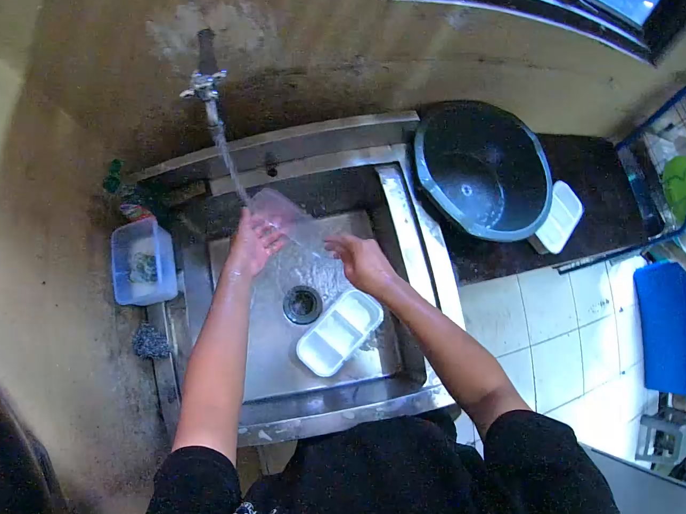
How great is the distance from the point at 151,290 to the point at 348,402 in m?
0.603

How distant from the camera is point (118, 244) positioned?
56.4 cm

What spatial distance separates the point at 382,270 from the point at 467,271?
0.413 meters

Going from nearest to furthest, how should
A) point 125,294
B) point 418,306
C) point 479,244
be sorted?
1. point 418,306
2. point 125,294
3. point 479,244

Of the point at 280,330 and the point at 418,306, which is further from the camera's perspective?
the point at 280,330

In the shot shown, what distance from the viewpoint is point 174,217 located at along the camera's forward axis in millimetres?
635

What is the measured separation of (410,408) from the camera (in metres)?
0.605

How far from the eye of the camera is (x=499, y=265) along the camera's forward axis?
0.857 m

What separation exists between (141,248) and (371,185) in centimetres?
57.6

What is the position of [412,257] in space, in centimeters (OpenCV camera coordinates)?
(15.1, -0.1, 70.3)

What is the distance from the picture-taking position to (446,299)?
669 mm

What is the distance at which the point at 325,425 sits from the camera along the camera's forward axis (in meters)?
0.574

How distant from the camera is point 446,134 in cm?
76.0

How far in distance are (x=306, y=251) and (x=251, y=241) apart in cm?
37.4

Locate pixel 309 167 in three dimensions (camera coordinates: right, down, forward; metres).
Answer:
(-0.073, -0.208, 0.737)

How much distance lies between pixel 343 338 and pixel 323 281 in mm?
165

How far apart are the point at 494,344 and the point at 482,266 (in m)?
0.765

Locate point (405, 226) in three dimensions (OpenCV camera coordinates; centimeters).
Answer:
(14.0, -6.8, 72.2)

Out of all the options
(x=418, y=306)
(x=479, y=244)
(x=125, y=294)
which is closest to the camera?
(x=418, y=306)

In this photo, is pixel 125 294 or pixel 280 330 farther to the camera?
pixel 280 330

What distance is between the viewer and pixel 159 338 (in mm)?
580

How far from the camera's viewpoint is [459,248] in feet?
2.622
